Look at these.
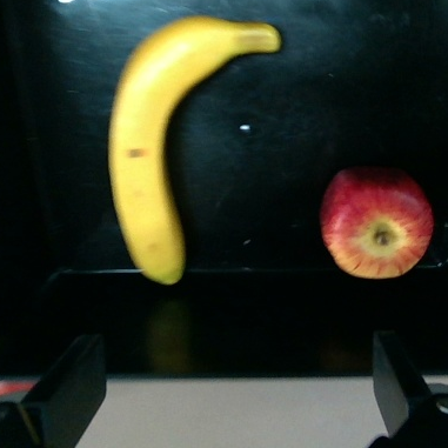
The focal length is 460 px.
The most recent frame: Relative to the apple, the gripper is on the left.
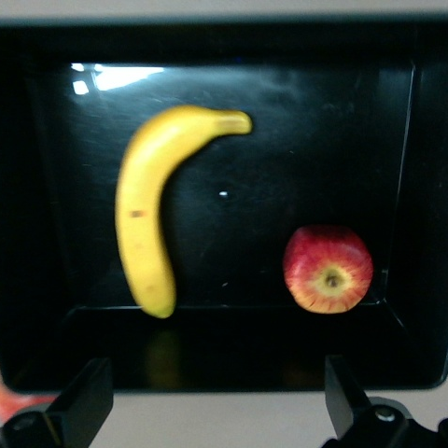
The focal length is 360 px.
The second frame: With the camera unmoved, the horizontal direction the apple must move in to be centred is left.
